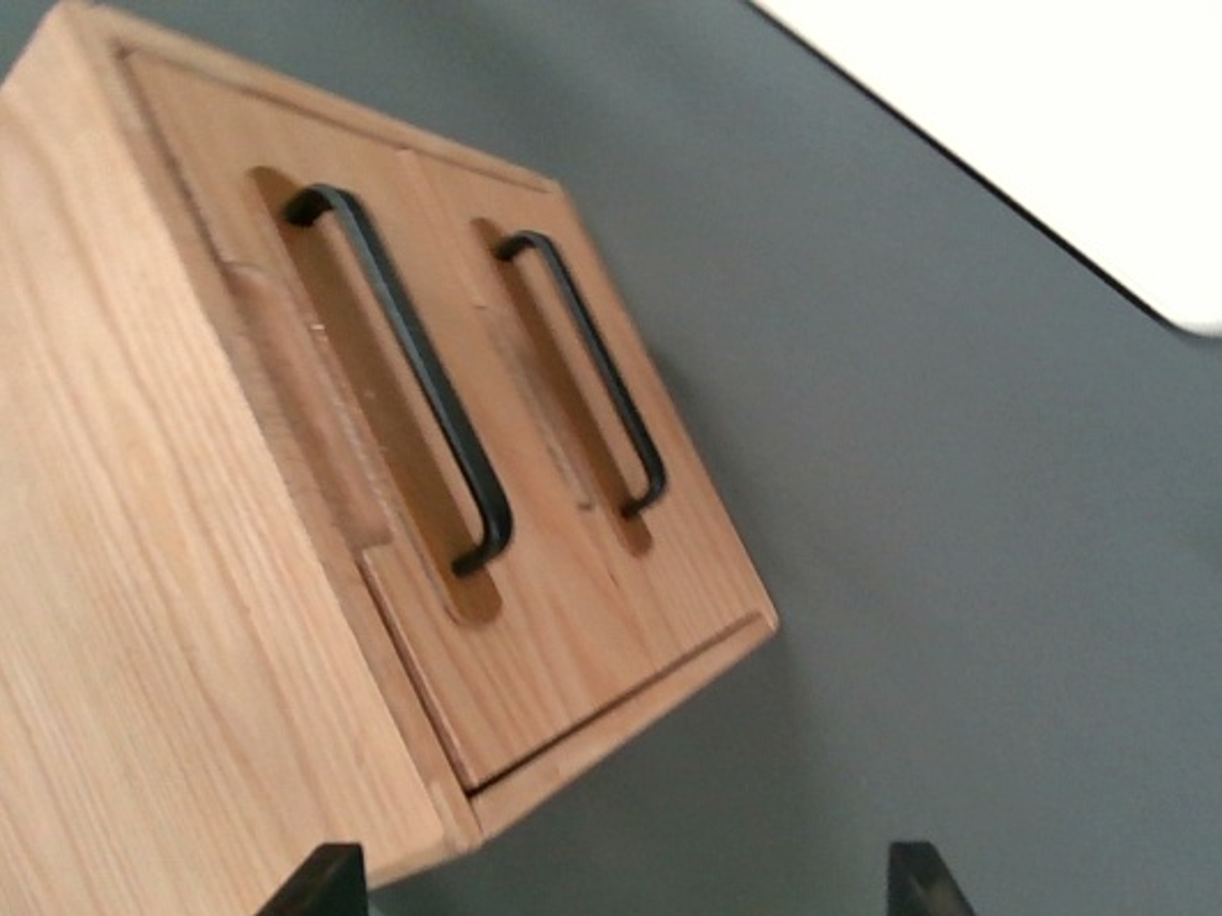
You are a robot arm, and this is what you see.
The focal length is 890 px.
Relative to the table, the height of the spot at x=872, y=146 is 0.0cm.
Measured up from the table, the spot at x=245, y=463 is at 34.2cm.
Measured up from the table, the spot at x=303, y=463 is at 33.0cm.
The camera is 54.9cm above the table.
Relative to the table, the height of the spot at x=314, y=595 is 34.3cm.
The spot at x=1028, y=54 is 0.0cm above the table.
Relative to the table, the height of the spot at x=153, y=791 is 34.6cm.
